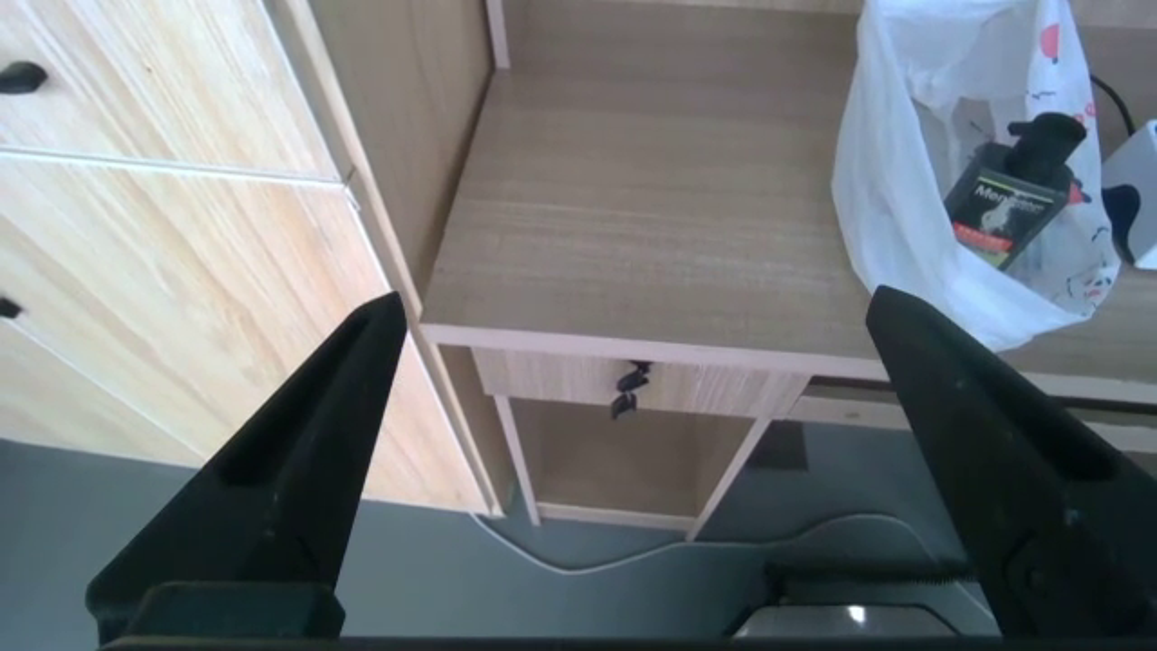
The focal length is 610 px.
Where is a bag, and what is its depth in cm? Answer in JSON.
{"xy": [969, 64], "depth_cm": 54.6}
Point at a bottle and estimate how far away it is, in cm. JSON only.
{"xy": [1006, 199], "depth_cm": 41.6}
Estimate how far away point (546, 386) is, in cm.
55.1
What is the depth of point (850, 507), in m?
1.090
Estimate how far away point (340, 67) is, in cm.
34.0
